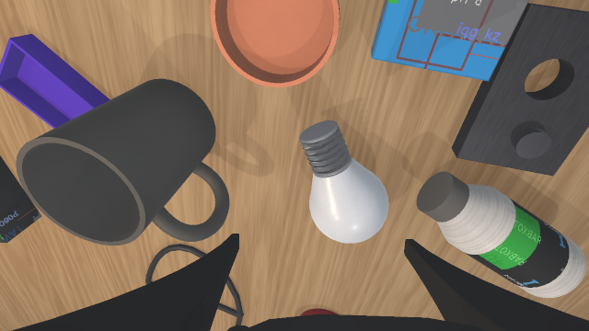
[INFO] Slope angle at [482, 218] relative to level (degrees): 39
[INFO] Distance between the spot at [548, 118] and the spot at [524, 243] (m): 0.073
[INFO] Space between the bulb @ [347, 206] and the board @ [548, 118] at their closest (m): 0.047
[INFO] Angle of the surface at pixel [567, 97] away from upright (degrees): 90
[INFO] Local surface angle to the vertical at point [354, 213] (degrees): 63
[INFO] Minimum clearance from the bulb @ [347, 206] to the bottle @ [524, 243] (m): 0.019
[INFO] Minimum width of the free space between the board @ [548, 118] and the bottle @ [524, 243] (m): 0.010
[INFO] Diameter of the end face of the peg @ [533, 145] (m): 0.017
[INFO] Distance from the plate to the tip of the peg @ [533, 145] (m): 0.006
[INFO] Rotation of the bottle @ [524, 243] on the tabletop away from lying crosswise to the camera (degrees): 31
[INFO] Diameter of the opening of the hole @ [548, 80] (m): 0.022
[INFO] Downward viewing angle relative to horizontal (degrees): 56
